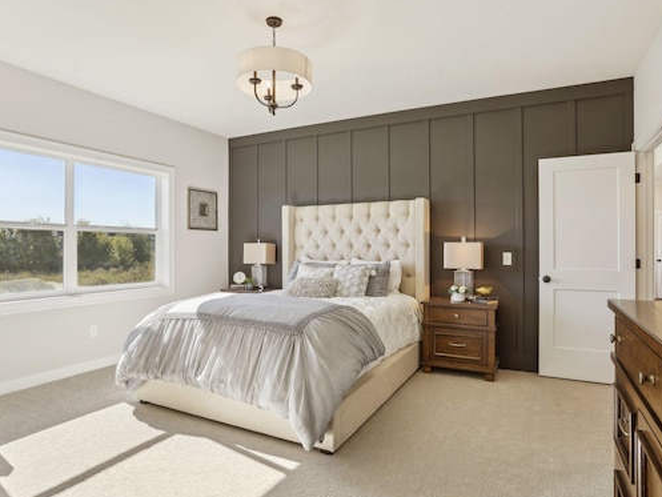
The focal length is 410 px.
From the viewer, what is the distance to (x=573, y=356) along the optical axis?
3.68 meters

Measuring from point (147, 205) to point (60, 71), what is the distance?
1.63 m

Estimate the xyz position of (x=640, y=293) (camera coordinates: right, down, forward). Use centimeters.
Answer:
(267, 39, 348)

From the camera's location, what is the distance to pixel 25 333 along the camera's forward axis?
3.61m

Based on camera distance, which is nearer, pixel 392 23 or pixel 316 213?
pixel 392 23

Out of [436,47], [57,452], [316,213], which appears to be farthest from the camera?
[316,213]

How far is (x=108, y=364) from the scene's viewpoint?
4.23 metres

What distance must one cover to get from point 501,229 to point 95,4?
376cm

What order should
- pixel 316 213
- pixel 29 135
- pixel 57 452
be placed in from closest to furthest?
pixel 57 452, pixel 29 135, pixel 316 213

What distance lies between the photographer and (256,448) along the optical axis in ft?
8.22

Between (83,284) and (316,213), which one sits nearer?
(83,284)

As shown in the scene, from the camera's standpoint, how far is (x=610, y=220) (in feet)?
11.7

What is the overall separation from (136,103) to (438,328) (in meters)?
3.85

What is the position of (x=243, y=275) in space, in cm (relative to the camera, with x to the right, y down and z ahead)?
(-110, 33, 518)

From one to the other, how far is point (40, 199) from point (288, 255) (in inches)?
99.5

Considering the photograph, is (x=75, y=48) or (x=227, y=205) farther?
(x=227, y=205)

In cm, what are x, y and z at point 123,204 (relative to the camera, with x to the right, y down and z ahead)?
(-228, -48, 456)

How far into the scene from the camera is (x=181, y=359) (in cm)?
287

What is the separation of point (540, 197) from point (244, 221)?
367 centimetres

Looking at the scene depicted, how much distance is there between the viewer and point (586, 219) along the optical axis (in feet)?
12.0

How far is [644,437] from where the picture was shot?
1.07 m

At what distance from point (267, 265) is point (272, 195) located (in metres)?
0.94

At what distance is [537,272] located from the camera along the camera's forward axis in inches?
155
